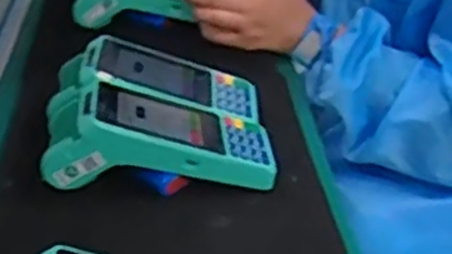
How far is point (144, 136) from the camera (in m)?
0.55
